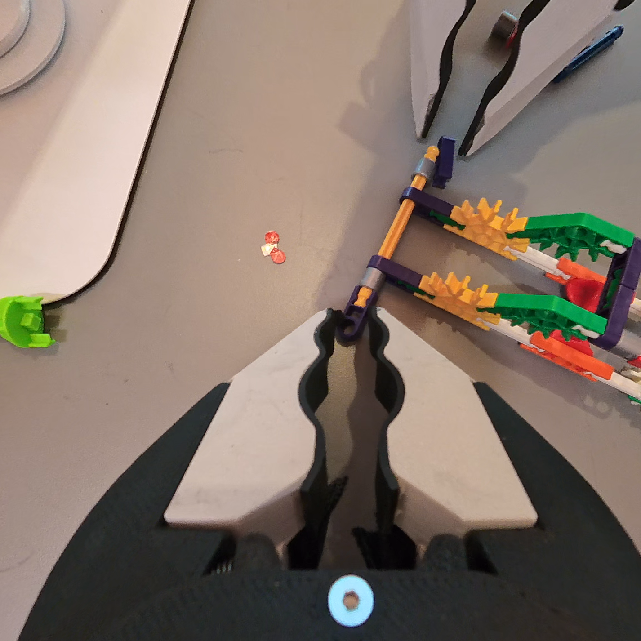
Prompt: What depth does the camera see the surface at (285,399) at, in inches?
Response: I'd estimate 3.5 in.

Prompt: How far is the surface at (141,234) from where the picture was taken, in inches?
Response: Approximately 6.4 in.

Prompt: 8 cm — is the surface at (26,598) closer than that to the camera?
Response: No.

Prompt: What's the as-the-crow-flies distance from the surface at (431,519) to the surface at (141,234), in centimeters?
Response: My estimate is 15.6 cm.

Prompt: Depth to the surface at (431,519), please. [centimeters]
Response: About 6.1 cm.

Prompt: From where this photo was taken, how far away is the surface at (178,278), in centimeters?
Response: Close to 16.0 cm.

